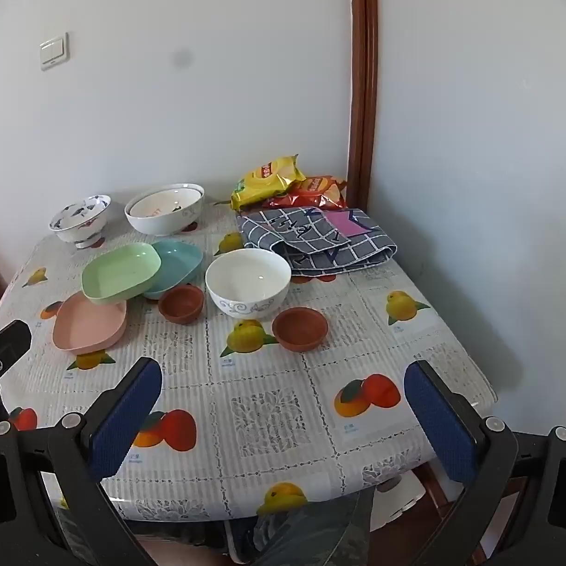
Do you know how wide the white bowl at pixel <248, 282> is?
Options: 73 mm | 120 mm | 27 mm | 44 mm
120 mm
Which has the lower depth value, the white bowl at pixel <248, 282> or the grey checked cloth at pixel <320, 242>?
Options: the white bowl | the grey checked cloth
the white bowl
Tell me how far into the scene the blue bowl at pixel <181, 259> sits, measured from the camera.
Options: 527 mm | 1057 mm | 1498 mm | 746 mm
527 mm
